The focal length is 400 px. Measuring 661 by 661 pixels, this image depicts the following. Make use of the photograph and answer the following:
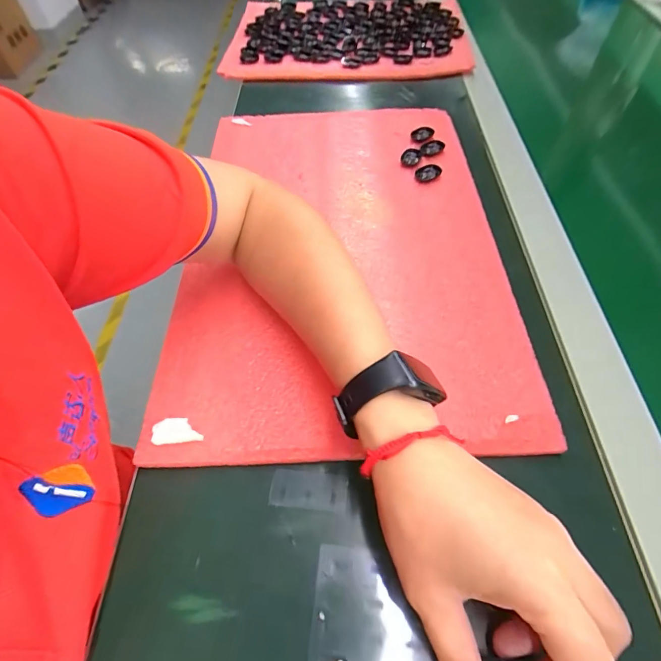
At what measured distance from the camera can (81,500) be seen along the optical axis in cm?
19.6

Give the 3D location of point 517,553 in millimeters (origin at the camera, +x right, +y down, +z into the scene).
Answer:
(74, 88, 159)

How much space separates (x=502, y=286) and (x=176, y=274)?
0.26m

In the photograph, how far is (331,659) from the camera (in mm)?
206

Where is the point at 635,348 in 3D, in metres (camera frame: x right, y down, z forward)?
(0.926, 0.056, 1.221)

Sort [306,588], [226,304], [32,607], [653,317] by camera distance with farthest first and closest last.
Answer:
[653,317] → [226,304] → [306,588] → [32,607]

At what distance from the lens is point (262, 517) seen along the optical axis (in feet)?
0.80

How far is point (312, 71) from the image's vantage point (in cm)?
58.7

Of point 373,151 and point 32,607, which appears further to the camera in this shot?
point 373,151

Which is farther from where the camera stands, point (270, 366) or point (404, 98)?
point (404, 98)

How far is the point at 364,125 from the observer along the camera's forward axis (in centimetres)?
45.9

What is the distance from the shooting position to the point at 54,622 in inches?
7.43

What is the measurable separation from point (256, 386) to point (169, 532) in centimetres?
10.2

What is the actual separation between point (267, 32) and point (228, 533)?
27.85 inches

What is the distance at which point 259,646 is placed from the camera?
210 millimetres

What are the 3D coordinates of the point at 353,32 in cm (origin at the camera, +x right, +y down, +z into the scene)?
(3.7, -46.4, 62.6)

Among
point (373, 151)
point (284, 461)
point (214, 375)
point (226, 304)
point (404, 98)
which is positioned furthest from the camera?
point (404, 98)

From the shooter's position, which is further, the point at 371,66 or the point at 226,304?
the point at 371,66

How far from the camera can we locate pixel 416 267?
1.145 feet

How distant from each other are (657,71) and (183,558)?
104.4 centimetres

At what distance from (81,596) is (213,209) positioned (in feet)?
0.74

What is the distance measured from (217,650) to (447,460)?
15.6 centimetres

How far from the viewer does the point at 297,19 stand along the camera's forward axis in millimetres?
653
